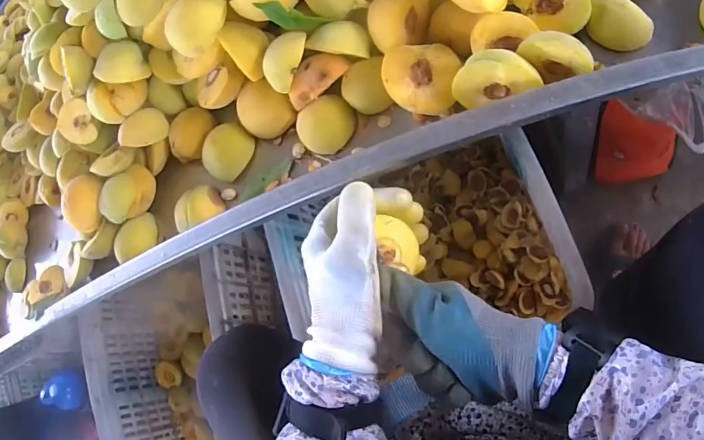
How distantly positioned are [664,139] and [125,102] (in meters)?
0.653

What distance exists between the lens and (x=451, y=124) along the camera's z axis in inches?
13.36

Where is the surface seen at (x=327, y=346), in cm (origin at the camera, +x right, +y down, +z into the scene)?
(-1.8, 8.9, 31.9)

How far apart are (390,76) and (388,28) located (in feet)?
0.155

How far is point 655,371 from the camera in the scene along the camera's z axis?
235 millimetres

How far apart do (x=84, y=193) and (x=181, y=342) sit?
445 mm

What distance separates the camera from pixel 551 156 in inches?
24.16

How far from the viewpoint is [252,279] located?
74.3 centimetres

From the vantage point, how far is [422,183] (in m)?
0.703

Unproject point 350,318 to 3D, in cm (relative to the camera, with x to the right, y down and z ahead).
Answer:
(-0.1, 6.9, 32.0)

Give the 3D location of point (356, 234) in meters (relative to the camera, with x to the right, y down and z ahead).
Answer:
(0.003, 0.010, 0.325)

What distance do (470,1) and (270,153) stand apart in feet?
0.793

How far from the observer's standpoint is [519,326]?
0.935ft

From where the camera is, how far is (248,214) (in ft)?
1.271

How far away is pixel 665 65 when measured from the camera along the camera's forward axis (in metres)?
0.286

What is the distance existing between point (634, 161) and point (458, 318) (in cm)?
42.4

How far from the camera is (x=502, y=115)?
1.066 feet

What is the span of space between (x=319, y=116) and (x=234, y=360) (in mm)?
234
